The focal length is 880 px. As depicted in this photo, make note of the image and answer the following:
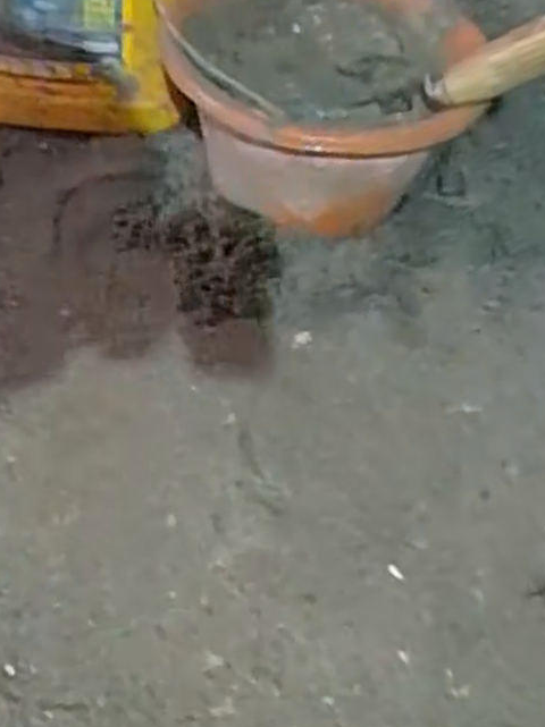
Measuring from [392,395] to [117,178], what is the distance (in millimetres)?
333

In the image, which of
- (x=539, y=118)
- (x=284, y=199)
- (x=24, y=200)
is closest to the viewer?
(x=284, y=199)

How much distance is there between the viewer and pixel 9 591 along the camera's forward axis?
0.546m

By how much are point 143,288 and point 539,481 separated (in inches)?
13.13

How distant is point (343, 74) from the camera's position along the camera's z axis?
0.671 metres

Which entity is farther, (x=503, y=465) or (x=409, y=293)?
(x=409, y=293)

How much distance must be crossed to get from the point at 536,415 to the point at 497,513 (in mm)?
88

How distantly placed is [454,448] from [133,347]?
9.81 inches

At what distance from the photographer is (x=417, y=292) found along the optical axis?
28.00 inches

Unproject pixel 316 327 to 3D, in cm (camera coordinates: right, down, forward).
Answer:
(3.4, -2.8, 68.1)

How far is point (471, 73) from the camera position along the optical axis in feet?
1.938

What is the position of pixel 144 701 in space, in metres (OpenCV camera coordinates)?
(-0.074, 0.197, 0.516)

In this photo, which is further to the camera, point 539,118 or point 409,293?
point 539,118

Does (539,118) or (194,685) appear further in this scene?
(539,118)

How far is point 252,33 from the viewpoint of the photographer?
2.419 ft

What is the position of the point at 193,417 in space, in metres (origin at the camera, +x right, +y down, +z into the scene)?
(-0.056, 0.039, 0.630)

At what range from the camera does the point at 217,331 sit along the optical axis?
67.3 centimetres

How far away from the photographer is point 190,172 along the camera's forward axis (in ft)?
2.543

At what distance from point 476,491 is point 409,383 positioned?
95 millimetres

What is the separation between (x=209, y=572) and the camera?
1.875ft

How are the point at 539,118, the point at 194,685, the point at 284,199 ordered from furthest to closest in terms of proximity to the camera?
the point at 539,118
the point at 284,199
the point at 194,685

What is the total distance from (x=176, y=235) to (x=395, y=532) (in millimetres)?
305

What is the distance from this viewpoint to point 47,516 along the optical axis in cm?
58.2
